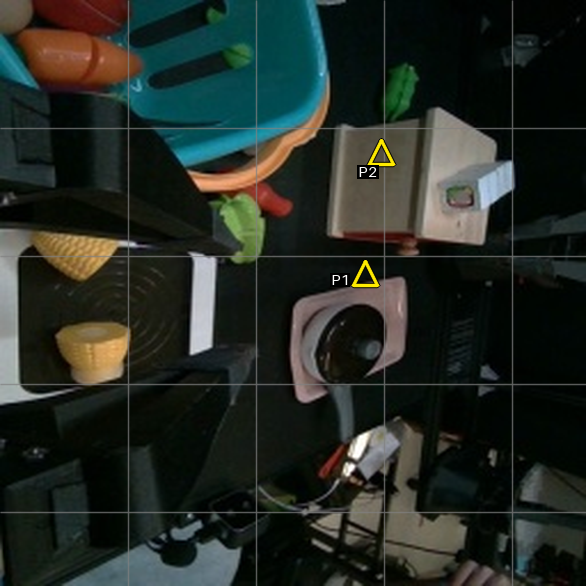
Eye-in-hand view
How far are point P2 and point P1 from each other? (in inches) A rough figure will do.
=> 6 inches.
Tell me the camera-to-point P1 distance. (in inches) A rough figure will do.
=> 19 inches.
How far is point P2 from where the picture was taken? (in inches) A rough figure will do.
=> 16 inches.
